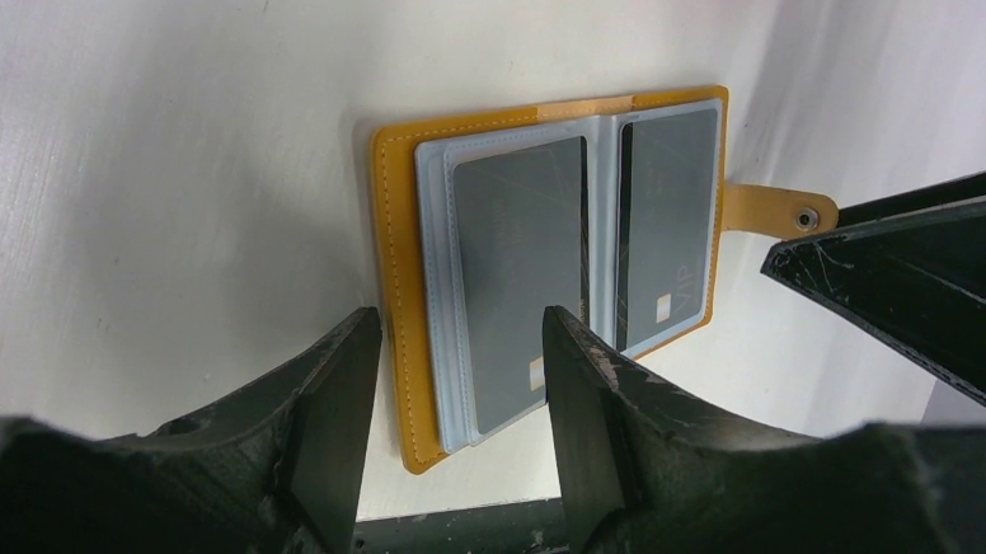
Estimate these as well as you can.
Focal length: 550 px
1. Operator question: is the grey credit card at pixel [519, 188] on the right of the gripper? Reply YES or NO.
YES
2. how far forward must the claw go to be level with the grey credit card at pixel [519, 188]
around 3.8 centimetres
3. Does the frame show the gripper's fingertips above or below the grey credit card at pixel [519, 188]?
below
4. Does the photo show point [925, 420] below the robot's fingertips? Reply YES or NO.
YES
